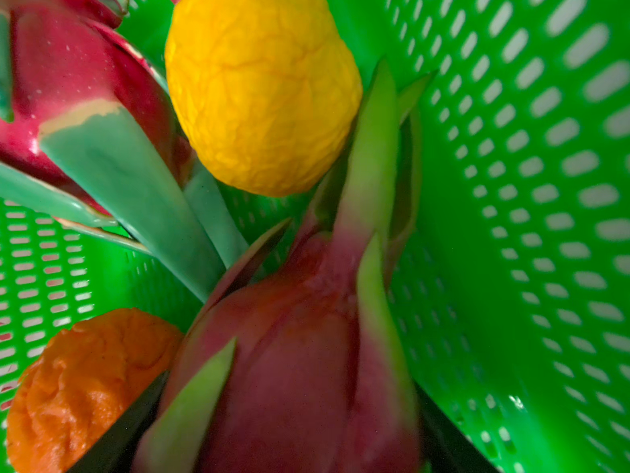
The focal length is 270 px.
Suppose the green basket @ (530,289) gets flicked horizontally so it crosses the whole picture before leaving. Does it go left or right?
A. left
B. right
A

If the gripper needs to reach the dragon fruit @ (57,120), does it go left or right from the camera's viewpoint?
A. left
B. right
A

